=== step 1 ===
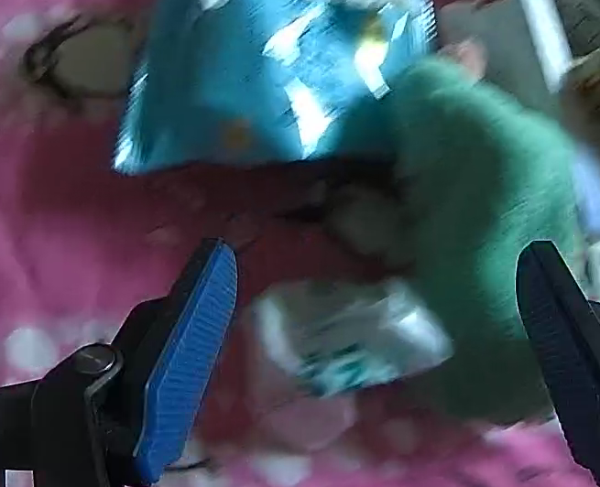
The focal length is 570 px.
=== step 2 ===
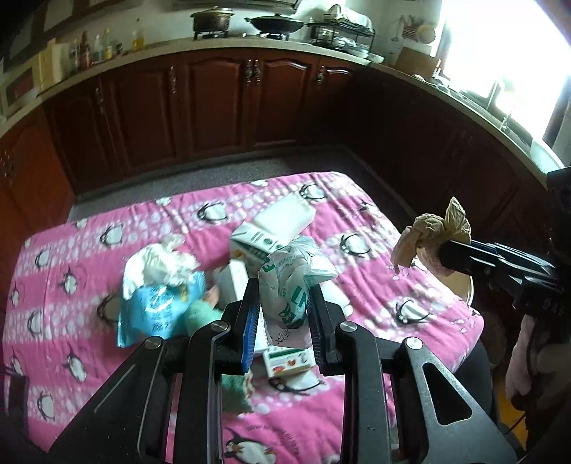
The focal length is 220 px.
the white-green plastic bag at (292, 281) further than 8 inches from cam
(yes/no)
no
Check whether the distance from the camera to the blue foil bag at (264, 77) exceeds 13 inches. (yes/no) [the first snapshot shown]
no
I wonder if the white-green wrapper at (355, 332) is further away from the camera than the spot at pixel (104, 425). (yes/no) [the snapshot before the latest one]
yes
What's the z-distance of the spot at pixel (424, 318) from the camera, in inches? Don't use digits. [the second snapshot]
ten inches
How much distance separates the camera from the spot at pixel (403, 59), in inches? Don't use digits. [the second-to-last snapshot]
eight inches
